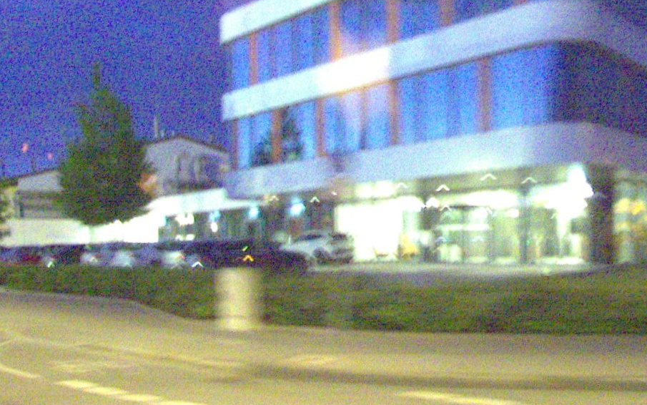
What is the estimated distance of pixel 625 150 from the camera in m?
22.6

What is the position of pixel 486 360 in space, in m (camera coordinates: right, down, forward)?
(2.12, 1.99, 9.04)

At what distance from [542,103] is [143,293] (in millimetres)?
12650

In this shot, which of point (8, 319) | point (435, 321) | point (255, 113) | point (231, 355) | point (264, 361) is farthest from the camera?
point (255, 113)

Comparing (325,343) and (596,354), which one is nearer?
(596,354)

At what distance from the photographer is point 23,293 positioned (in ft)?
86.7

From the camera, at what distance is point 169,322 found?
16.2m

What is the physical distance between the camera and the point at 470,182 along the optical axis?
2420cm

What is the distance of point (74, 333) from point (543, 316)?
10.0 metres

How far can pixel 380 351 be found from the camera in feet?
33.6

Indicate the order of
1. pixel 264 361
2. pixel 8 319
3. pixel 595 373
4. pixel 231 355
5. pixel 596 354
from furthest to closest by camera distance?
1. pixel 8 319
2. pixel 231 355
3. pixel 264 361
4. pixel 596 354
5. pixel 595 373

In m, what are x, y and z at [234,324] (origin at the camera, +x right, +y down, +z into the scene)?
(-1.61, 2.17, 13.01)

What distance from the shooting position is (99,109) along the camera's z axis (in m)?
32.5

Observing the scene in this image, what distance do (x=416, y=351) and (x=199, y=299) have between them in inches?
343

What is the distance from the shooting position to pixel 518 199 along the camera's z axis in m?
28.7

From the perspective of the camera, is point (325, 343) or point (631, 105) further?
point (631, 105)

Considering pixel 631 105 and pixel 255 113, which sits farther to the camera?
pixel 255 113

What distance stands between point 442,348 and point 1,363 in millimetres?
7082

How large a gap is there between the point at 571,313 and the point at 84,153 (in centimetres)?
2494

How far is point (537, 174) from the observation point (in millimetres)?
22367

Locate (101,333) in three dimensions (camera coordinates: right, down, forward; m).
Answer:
(-4.73, 2.72, 15.44)

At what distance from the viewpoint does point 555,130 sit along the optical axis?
20.5 m

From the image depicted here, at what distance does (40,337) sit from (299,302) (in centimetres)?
574
